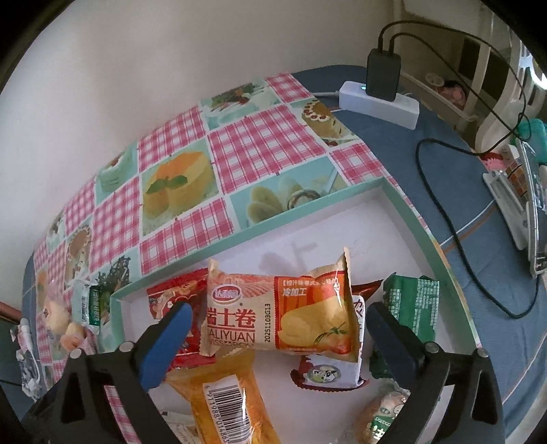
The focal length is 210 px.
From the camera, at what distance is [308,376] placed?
114 mm

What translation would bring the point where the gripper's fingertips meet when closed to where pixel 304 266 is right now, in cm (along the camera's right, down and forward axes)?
(2.1, -1.6, 4.2)

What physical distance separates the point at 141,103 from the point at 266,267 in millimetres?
369

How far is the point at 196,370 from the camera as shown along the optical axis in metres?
0.122

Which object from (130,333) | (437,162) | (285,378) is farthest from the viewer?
(437,162)

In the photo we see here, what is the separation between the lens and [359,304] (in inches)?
5.01

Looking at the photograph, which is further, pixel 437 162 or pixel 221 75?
pixel 221 75

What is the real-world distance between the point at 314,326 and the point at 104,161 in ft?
1.576

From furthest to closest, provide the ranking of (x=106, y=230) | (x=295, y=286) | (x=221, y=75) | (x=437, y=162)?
1. (x=221, y=75)
2. (x=106, y=230)
3. (x=437, y=162)
4. (x=295, y=286)

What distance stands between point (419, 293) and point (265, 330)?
0.107m

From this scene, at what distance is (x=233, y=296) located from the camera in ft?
0.373

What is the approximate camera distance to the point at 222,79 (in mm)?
289

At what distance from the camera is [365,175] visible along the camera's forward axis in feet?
0.645

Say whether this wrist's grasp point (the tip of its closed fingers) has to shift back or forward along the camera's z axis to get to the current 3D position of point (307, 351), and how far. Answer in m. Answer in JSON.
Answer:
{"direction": "back", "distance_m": 0.027}

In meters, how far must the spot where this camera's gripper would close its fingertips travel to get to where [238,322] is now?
0.031

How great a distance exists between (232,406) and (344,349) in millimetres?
80

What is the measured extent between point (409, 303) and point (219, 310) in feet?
0.404

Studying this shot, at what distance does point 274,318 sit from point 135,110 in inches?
16.25

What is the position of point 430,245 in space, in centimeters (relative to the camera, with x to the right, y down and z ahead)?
(11.8, 0.4, 13.1)

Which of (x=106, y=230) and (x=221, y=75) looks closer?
(x=106, y=230)

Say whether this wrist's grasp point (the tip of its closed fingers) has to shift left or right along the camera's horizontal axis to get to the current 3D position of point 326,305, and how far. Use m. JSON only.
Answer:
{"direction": "right", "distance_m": 0.024}

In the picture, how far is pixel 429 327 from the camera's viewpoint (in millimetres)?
108

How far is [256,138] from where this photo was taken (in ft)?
0.804

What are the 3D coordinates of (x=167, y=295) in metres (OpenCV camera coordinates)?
(-0.085, 0.043, 0.143)

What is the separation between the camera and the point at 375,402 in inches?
4.41

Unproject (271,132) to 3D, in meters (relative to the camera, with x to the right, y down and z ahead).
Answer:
(-0.007, -0.139, 0.245)

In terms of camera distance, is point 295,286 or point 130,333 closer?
point 295,286
